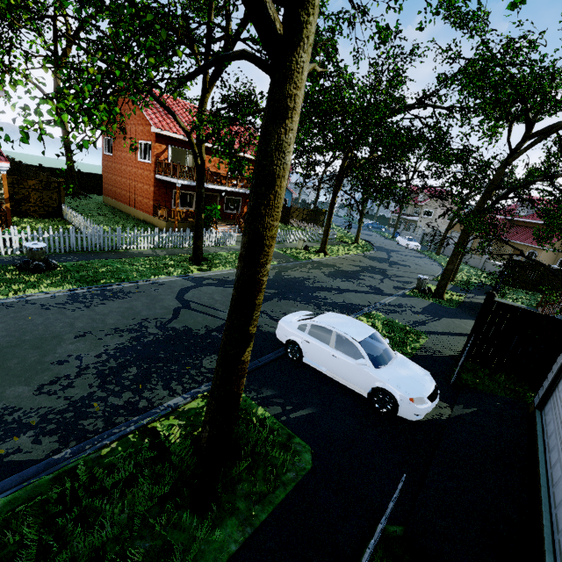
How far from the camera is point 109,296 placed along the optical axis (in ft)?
33.4

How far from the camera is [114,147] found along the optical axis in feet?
77.9

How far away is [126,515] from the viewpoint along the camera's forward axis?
3.87m

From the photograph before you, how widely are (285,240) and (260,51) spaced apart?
1520 centimetres

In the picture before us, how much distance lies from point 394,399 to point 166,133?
2084 cm

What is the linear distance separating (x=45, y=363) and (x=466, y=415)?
10.2 m

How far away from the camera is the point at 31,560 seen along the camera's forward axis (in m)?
3.40

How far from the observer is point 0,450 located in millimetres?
4578

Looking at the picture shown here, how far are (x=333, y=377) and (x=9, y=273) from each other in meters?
12.0

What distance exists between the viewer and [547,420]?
6426mm

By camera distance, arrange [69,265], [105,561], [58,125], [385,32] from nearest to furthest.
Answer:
[105,561] → [58,125] → [385,32] → [69,265]

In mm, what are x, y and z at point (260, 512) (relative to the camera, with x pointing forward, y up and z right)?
(4301, -3541, -316)

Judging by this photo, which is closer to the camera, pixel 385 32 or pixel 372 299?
pixel 385 32

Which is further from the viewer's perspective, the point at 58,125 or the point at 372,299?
the point at 372,299

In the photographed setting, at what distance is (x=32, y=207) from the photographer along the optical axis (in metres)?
17.2

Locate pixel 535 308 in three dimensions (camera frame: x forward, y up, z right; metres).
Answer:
(18.80, -1.85, 17.01)

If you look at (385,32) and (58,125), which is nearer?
(58,125)

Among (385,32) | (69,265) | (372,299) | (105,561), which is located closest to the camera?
(105,561)

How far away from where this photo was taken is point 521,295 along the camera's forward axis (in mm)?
21984

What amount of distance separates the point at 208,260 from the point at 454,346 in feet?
41.6

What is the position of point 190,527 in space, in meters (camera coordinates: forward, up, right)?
(3.98, -3.49, -1.29)

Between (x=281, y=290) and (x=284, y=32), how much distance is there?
11330 mm

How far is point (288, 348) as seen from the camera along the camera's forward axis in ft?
27.8
